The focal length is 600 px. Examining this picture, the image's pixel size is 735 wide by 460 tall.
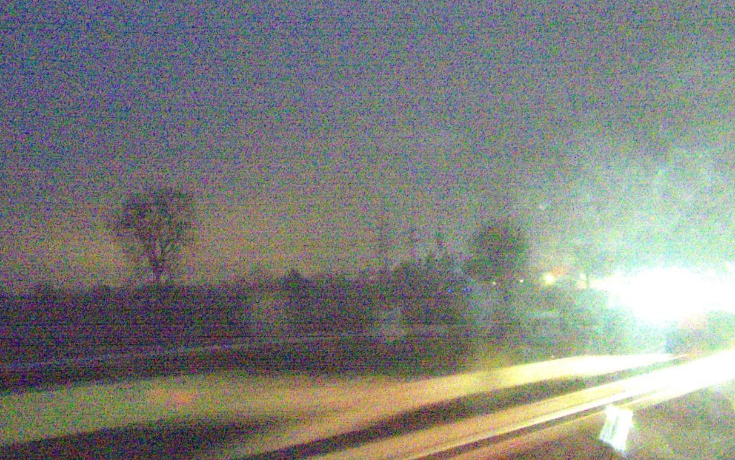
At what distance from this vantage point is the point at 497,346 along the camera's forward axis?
12034 mm

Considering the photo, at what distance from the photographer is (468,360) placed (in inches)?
432

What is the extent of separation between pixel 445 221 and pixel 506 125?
496 mm

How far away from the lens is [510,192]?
2.63 m

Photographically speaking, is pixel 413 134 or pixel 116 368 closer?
pixel 413 134

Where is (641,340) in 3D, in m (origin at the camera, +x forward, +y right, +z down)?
(15.93, 7.00, 2.75)

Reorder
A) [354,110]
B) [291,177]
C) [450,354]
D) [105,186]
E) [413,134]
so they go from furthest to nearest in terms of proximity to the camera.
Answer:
[450,354]
[413,134]
[354,110]
[291,177]
[105,186]

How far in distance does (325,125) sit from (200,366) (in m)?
6.28

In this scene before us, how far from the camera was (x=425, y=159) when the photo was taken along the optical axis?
2583 mm

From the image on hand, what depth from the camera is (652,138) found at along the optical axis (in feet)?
8.02

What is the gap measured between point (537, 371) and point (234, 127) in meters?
10.1

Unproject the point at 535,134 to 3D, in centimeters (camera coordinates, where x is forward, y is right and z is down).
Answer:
(272, 73, -40)

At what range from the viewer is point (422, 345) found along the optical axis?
11.0 metres

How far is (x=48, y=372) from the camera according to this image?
694 cm

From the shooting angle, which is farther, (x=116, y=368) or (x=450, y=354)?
(x=450, y=354)

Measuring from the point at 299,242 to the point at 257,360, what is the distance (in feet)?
21.6

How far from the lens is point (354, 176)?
2.32m

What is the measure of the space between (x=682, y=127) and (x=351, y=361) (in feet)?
24.2

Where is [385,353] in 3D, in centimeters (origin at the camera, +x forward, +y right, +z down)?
(1012, 29, 201)

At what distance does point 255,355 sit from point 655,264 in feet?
270

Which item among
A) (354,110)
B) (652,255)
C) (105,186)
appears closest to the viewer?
(105,186)

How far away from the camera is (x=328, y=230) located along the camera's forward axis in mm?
2595

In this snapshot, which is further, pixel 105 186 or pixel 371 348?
pixel 371 348
